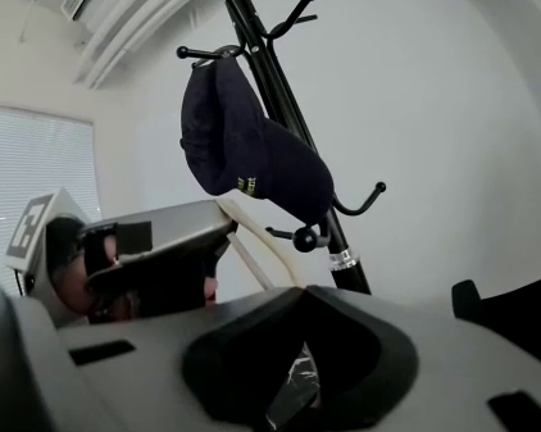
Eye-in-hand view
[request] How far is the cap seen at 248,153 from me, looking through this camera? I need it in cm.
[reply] Roughly 20.2 cm
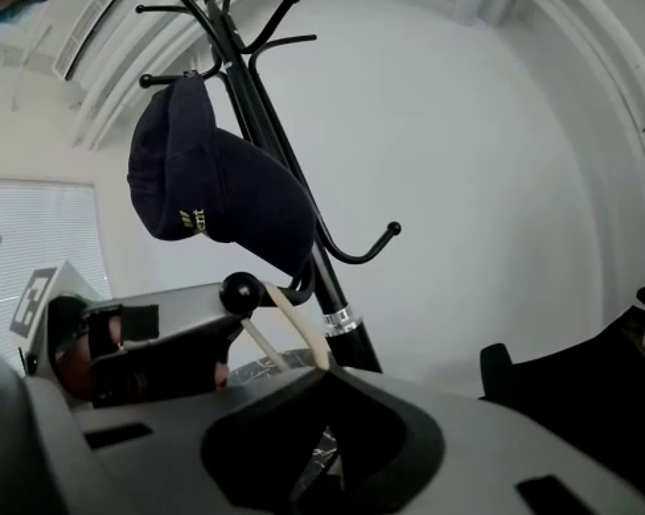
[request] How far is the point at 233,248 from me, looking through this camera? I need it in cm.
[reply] Roughly 94.9 cm
